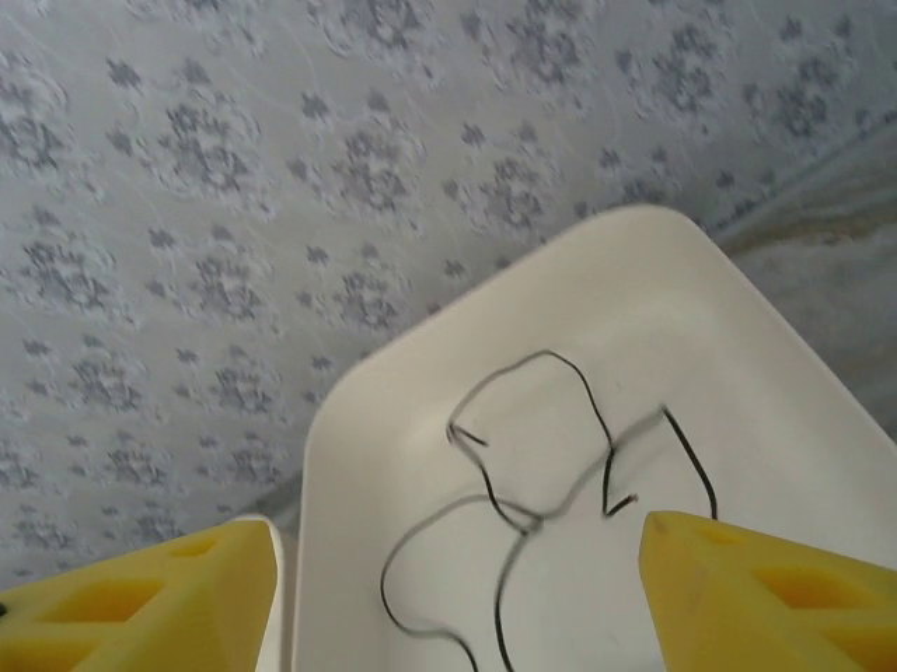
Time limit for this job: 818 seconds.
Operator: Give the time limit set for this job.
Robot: 818 seconds
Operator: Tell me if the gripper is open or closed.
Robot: The gripper is open.
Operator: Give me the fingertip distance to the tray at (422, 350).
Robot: The gap is 253 mm.
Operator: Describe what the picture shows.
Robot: A yellow two-fingered gripper is over a white tray with thin dark wire-like strands in it, beside a grey floral-patterned surface.
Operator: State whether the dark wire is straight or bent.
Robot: bent and curved
